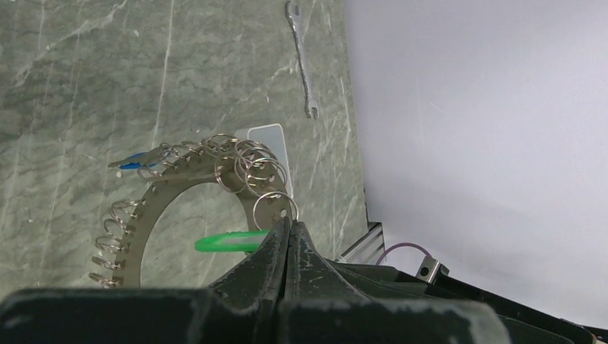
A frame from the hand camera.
Question: Distance between the spot at pixel x=506, y=149 and the spot at pixel x=416, y=195 please
Report lengths in centimeters. Format: JSON
Answer: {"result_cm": 18.8}

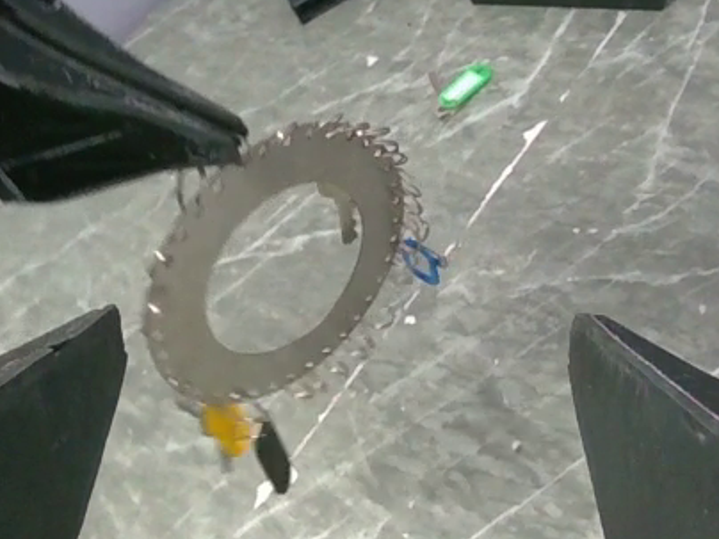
Question: Distance between the spot at pixel x=64, y=347 and the spot at pixel x=620, y=447 please
Report lengths in centimeters. Format: JSON
Answer: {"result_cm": 8.9}

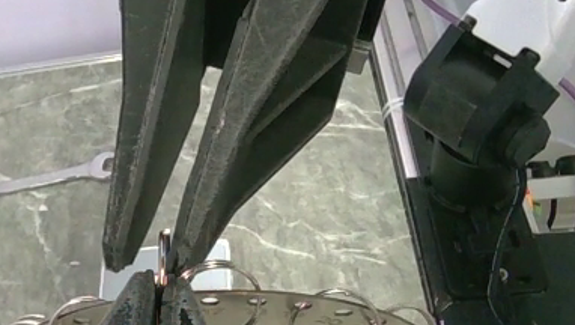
Question: Distance between the spot at pixel x=426, y=143 and the spot at pixel x=551, y=252 please
Report lengths in centimeters. Format: JSON
Answer: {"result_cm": 13.7}

